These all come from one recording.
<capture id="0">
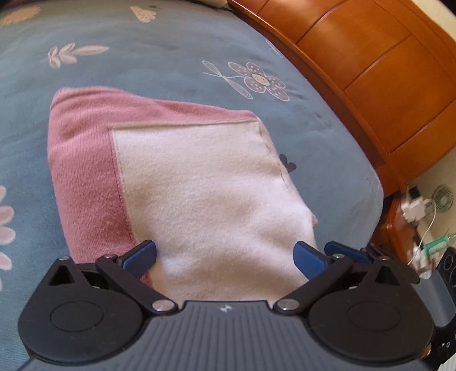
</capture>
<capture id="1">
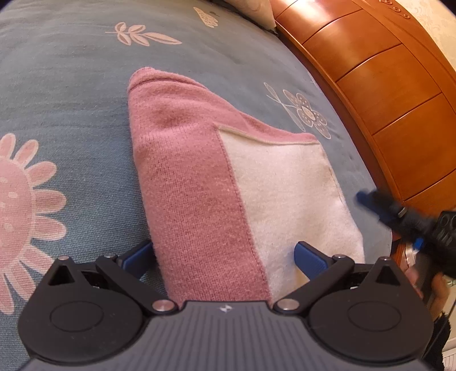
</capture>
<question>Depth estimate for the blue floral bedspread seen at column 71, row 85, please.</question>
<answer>14.7 cm</answer>
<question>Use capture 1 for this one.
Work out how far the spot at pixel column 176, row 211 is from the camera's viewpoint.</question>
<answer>12.0 cm</answer>
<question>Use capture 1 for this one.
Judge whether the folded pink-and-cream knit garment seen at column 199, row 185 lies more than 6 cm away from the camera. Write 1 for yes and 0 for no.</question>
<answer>1</answer>
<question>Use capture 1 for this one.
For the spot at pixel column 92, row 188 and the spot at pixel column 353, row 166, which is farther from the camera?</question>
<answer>the spot at pixel column 353, row 166</answer>
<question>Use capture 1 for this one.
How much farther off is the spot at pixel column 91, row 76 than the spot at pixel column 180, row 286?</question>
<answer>5.5 cm</answer>
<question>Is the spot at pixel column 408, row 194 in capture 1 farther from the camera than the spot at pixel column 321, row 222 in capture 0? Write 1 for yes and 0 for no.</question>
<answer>1</answer>
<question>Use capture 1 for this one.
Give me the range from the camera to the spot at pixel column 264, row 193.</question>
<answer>16.0 cm</answer>
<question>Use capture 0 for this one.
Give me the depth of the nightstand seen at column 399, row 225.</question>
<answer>45.1 cm</answer>
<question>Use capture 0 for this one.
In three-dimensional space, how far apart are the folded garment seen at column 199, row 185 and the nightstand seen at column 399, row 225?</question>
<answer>59.2 cm</answer>
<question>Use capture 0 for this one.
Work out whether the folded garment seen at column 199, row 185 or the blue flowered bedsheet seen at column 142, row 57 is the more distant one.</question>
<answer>the blue flowered bedsheet</answer>
